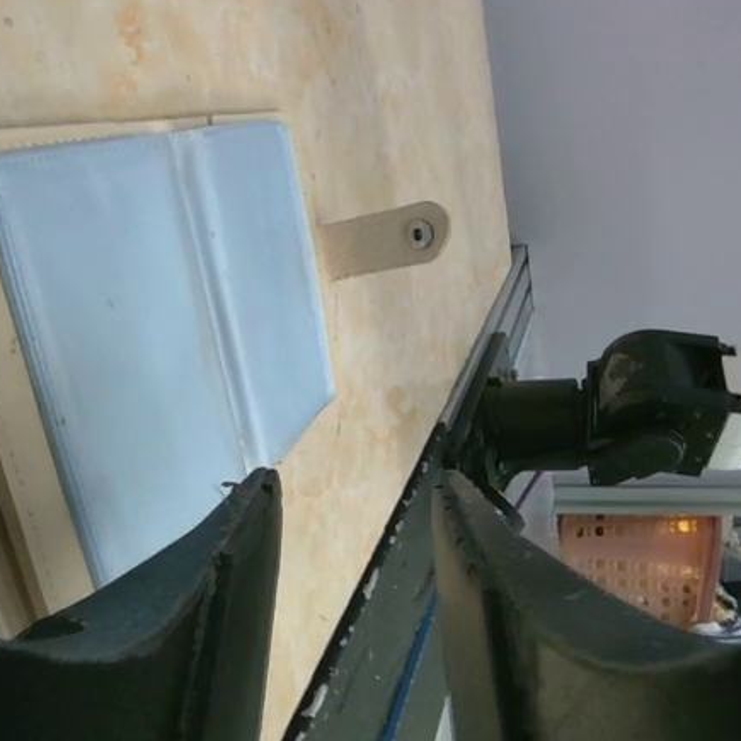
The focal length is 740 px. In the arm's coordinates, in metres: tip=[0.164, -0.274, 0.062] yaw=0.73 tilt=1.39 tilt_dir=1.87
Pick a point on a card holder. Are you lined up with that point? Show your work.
Card holder: at (150, 338)
Spot straight below the gripper: (152, 493)
Offset right in the image ≈ -0.007 m
Offset up in the image ≈ 0.034 m
Image right, in the arm's axes = (cos(yaw), sin(yaw)) = (cos(0.73), sin(0.73)) = (0.745, 0.667)
Image up, in the arm's axes = (-sin(yaw), cos(yaw)) = (-0.667, 0.745)
Move = offset right · image right + offset up · image up = -0.007 · (0.745, 0.667) + 0.034 · (-0.667, 0.745) = (-0.028, 0.021) m
Target = tip + move = (0.164, -0.274) + (-0.028, 0.021) = (0.136, -0.253) m
Length of the move = √((-0.028)² + 0.021²) = 0.035 m
Lined up (within 0.02 m)? 0.035 ≥ 0.02, so no
